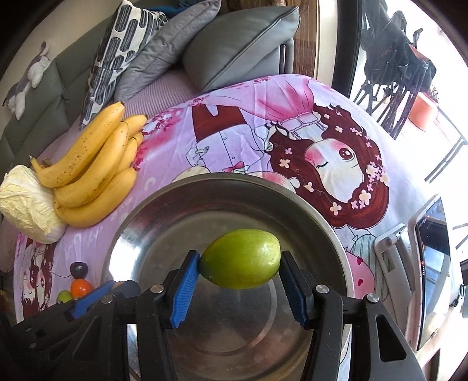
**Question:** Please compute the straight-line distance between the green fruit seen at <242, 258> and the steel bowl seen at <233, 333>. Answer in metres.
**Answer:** About 0.095 m

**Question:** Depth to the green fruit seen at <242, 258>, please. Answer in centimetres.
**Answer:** About 10.0 cm

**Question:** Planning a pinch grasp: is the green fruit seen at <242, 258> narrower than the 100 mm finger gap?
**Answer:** Yep

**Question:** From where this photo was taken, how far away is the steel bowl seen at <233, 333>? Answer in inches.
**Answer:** About 5.4 in

